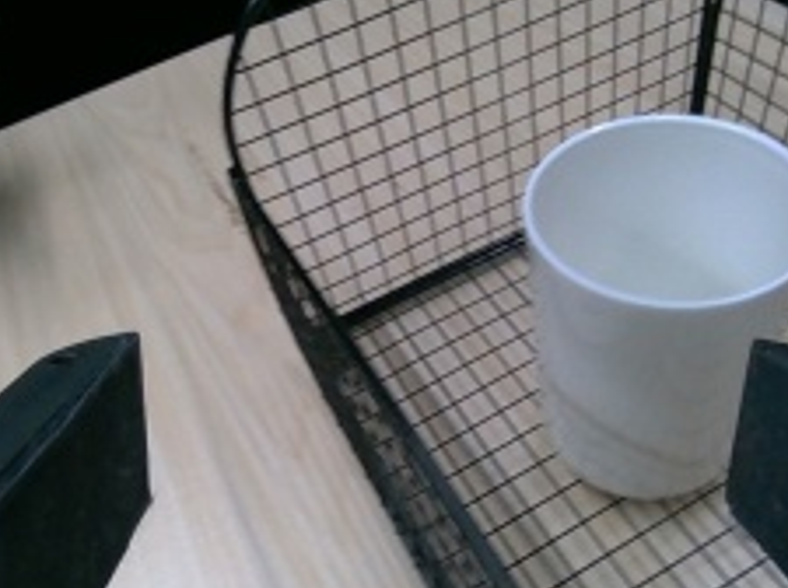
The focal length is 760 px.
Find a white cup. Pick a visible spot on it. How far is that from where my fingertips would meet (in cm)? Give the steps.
Where the fingertips would meet: at (423, 362), depth ≈ 11.2 cm
White cup: at (677, 211), depth ≈ 23.5 cm
Forward = object depth - fingertip depth = 23.5 - 11.2 = 12.3 cm
Right of the fingertips ≈ 8.8 cm
Down from the fingertips ≈ -3.9 cm
Straight-line distance = sqrt(forward^2 + right^2 + down^2) = sqrt(12.3^2 + 8.8^2 + (-3.9)^2) = 15.6 cm
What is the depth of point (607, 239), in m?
0.24
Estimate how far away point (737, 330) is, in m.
0.19
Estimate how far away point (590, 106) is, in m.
0.41
